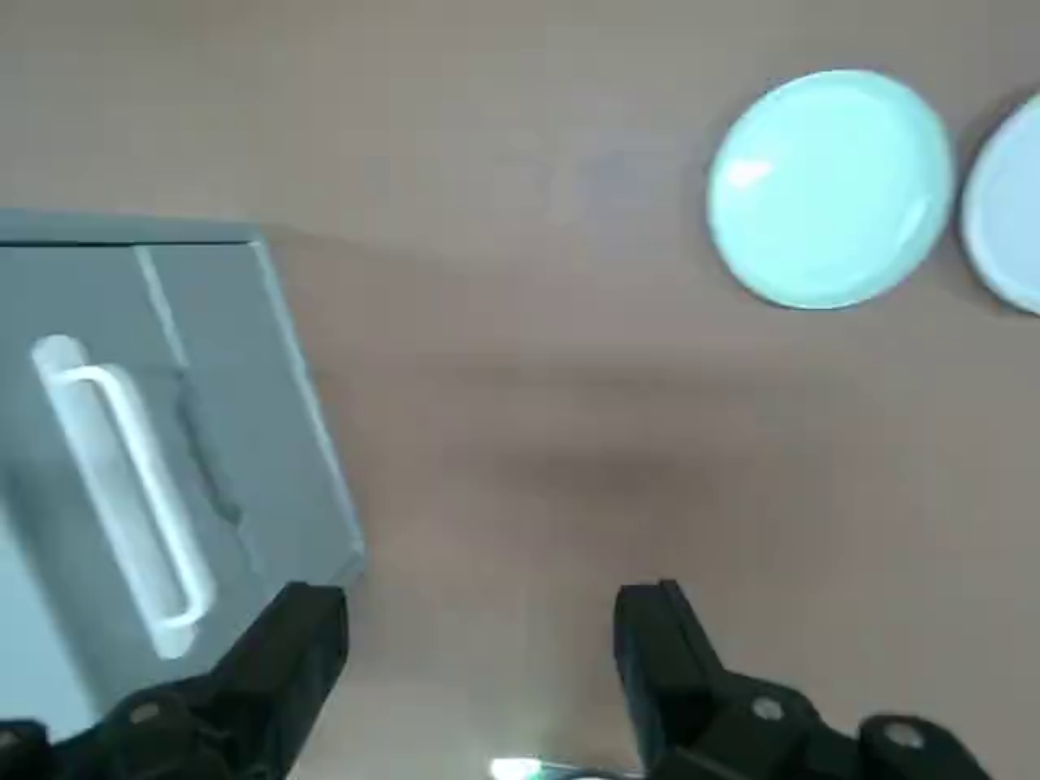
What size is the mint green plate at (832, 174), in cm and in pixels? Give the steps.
Actual span ≈ 18.9 cm
Edges: (709, 189), (953, 189)
Apparent span = 953 − 709 = 244 px
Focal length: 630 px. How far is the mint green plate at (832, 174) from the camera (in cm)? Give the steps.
Depth = focal length × actual span / apparent span = 630 × 18.9 / 244 = 48.8 cm
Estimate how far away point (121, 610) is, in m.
0.356
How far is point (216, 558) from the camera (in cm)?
44.1
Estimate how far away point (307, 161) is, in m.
0.569
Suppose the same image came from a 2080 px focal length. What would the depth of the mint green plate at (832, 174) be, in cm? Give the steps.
Depth = focal length × actual span / apparent span = 2080 × 18.9 / 244 = 161.1 cm
